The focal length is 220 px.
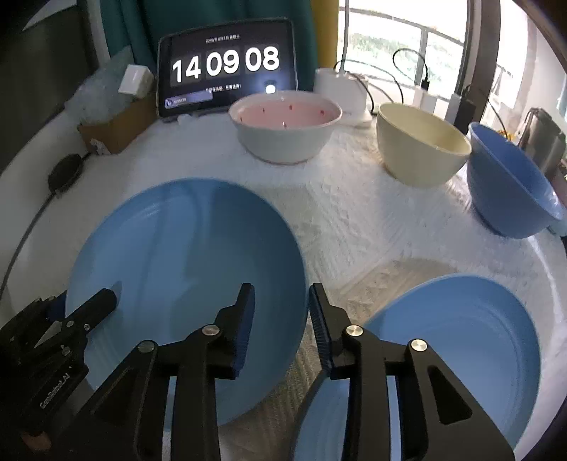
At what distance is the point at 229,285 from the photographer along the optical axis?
0.477ft

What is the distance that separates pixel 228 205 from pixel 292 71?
281 mm

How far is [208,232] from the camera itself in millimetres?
168

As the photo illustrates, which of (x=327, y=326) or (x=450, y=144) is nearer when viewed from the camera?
(x=327, y=326)

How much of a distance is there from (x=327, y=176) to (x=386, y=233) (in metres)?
0.09

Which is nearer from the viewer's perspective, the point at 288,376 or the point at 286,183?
the point at 288,376

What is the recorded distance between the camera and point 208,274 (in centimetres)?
15.1

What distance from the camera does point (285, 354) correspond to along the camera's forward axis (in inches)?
4.01

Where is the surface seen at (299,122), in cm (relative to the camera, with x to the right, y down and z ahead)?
(2.4, -14.1, 25.6)

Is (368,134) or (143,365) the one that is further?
(368,134)

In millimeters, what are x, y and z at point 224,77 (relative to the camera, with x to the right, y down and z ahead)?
(-93, -258, 290)

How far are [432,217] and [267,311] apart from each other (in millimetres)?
182

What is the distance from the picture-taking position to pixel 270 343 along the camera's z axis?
114 millimetres

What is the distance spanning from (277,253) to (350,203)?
94 millimetres

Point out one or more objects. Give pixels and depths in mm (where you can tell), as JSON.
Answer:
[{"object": "dark screen", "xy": [226, 67], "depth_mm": 282}, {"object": "blue bowl", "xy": [511, 184]}, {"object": "white bowl", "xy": [284, 131], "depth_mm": 171}, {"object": "cream bowl", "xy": [421, 145], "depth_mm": 155}]

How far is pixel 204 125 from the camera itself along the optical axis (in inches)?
11.84

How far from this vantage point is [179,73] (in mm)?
276

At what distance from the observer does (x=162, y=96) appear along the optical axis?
0.29 meters
